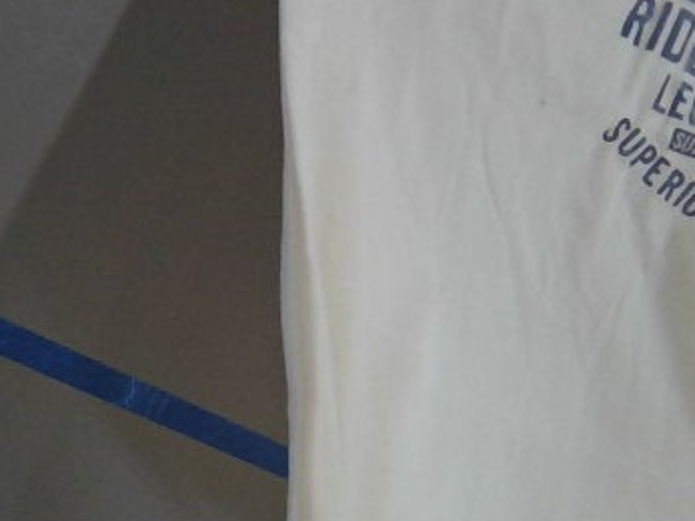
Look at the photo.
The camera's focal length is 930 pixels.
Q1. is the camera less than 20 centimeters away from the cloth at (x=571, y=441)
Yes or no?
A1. No

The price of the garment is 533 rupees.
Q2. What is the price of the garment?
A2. The garment is priced at 533 rupees.

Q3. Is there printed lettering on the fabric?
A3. Yes, there is lettering printed on the fabric.

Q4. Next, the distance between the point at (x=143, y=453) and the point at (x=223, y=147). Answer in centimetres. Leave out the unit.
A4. 9.8

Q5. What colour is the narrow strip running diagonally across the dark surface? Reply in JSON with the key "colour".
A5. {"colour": "blue"}

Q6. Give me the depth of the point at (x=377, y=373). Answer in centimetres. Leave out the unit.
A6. 23.0

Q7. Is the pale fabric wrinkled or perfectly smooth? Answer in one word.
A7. Wrinkled

